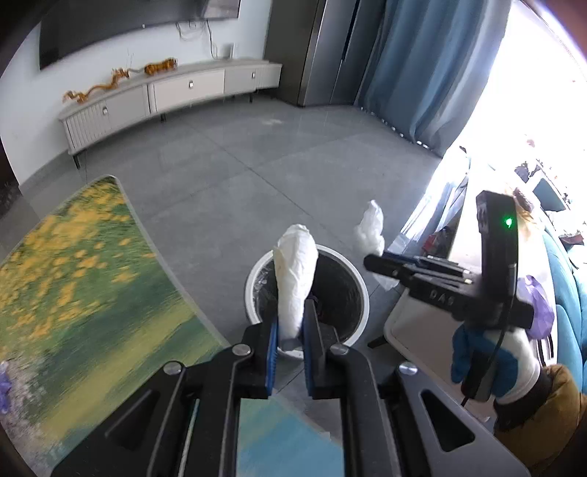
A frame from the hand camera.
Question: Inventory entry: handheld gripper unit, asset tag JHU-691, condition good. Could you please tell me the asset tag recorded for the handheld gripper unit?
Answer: JHU-691

Question: Could you estimate how far the point at (x=414, y=330) is from the camera? Roughly is fine.
Answer: 45 cm

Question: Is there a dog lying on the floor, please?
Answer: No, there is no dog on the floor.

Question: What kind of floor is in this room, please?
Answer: Grey tiled floor

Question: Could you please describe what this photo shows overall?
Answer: A black gripper holds a crumpled white piece of something, possibly paper, above a round bin with a white rim and a dark inside. On the right, a gloved hand holds another black gripper with a similar white piece, and a green and yellow patterned surface fills the lower left. Behind them are a grey tiled floor, a low white cabinet and a blue curtain.

Question: how far apart the long low cabinet at (x=172, y=95) and the round white trash bin at (x=253, y=278)
Roughly is fine.
Answer: 152 cm

